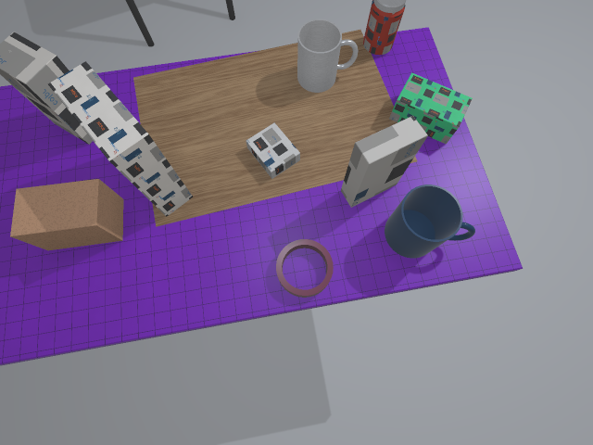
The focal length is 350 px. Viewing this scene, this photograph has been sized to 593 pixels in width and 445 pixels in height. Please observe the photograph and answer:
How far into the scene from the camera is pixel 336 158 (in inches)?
26.55

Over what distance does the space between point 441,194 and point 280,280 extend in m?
0.29

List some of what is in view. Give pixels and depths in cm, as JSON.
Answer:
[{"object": "mug", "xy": [426, 220], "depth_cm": 63.0}, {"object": "box", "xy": [382, 160], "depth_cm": 49.8}]

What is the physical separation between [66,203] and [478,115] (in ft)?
4.80

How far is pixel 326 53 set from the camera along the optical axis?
62.6 centimetres

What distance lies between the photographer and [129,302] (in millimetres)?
586

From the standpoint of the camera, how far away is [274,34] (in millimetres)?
1556

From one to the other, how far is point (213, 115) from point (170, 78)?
134 mm

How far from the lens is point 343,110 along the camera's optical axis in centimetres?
70.9

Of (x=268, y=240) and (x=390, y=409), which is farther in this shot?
(x=390, y=409)

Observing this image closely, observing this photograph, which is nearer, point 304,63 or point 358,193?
point 358,193

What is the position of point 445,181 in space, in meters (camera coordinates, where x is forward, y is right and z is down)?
(0.659, 0.280, -0.078)

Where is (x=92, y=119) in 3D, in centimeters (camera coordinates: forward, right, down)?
(45.8, -26.7, -13.5)

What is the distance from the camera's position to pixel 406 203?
0.60 metres

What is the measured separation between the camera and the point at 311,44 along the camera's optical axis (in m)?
0.70

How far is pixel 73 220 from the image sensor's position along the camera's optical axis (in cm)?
54.0

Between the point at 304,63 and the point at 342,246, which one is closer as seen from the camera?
the point at 342,246

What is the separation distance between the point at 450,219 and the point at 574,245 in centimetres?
101.7
